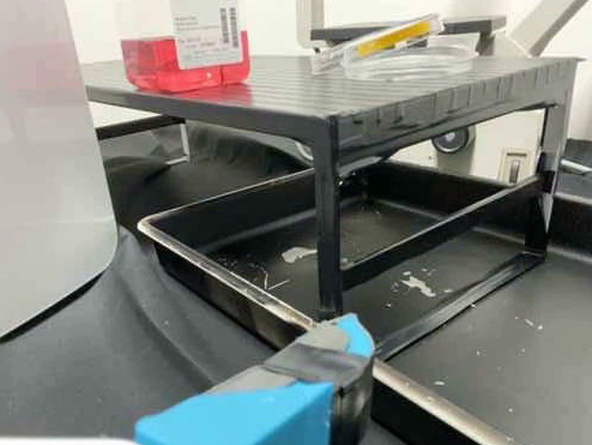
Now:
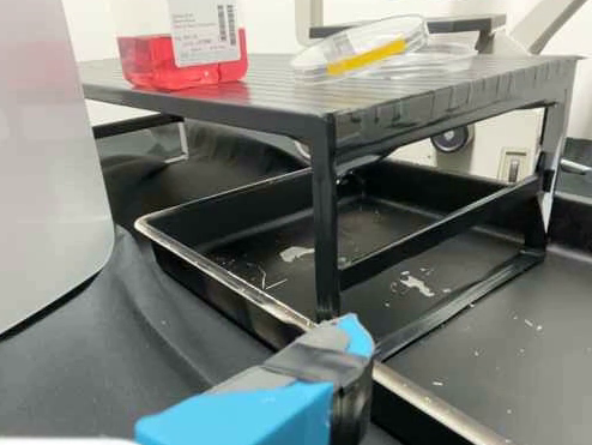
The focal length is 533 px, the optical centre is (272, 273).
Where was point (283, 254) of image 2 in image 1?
[285, 255]
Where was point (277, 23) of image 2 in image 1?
[278, 25]
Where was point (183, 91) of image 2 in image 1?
[186, 93]
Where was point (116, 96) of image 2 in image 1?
[119, 98]
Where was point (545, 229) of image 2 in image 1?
[546, 230]
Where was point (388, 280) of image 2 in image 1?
[390, 280]
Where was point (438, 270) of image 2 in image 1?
[439, 270]
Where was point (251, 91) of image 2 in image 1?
[253, 93]
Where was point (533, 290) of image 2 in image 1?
[534, 290]
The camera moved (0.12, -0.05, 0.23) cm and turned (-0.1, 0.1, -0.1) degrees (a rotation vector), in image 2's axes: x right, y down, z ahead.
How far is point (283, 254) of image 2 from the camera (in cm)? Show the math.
Same point in image 1: (285, 255)
Lens distortion: small
Corrected for the turn = (285, 255) rotated by (0.1, -0.1, 0.1) degrees = (284, 254)
Disparity in x = 284 - 283 = 1 px, too small to triangulate
Depth ≈ 47.3 cm
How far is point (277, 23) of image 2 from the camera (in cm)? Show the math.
Same point in image 1: (278, 25)
Lens distortion: small
Corrected for the turn = (278, 25) rotated by (0.1, -0.1, 0.1) degrees = (278, 24)
Disparity in x = 278 - 277 = 1 px, too small to triangulate
Depth ≈ 95.9 cm
